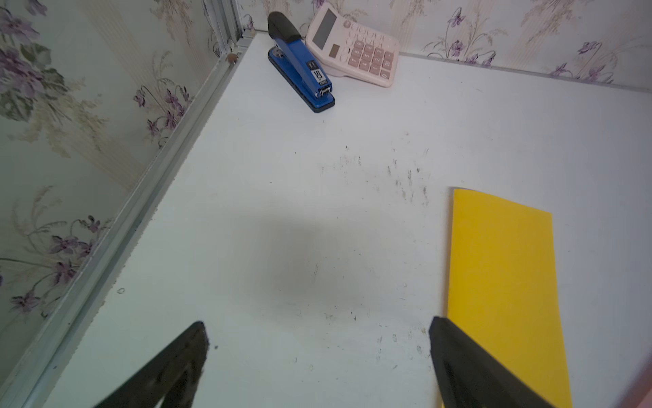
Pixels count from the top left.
The camera sees the yellow paper seen at (504, 293) at a depth of 22.0 cm.
The camera depth at pixel (277, 188) is 26.9 cm.
The front-to-back separation from pixel (540, 245) back to pixel (121, 162) is 4.6 cm.
From the viewpoint of this photo, pixel (495, 106) is 34.1 cm away.
As far as I can tell, pixel (423, 29) is 39.3 cm from the camera.
